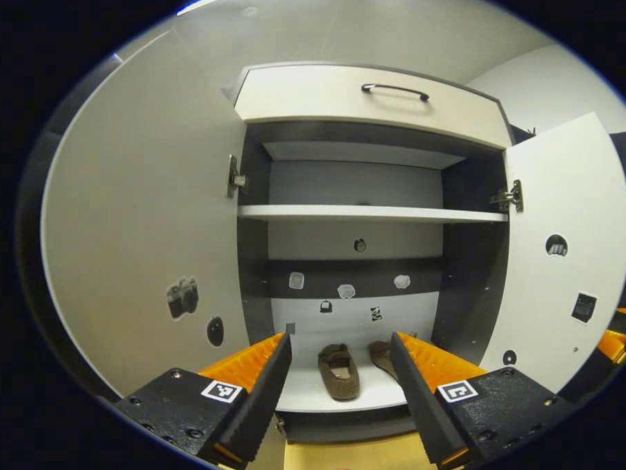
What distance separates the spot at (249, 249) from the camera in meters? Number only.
0.375
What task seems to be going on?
The gripper seems to be placing shoes in the cabinet or taking them out.
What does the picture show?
A fisheye view of an open white and dark cabinet with brown shoes on its bottom shelf, stickers on its surfaces, and a gripper with orange and black fingers in front.
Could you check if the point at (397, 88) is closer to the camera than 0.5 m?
Yes
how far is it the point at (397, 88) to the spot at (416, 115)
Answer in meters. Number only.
0.059
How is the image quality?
Fisheye distortion with dark corners, slightly soft and dim.
